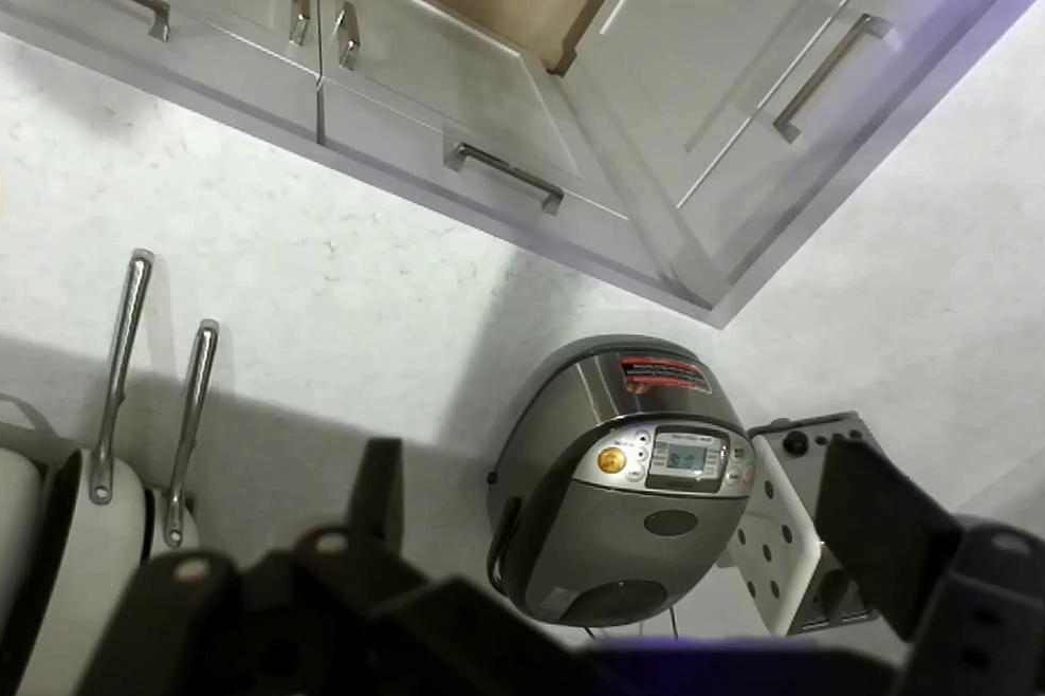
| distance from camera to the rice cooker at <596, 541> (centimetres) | 78.0 |
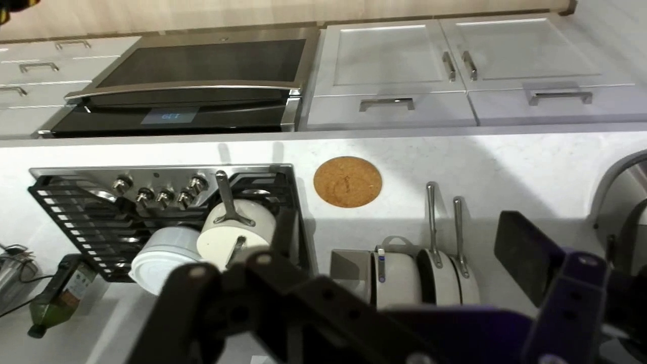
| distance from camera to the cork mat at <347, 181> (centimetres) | 98.0 |
